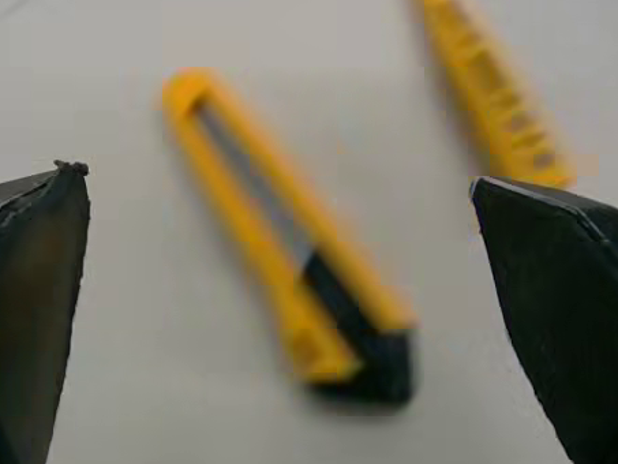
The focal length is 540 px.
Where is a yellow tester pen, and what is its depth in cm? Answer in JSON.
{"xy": [509, 130], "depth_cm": 18.2}
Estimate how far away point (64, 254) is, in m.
0.084
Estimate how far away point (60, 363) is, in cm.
8.0
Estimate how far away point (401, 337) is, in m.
0.154
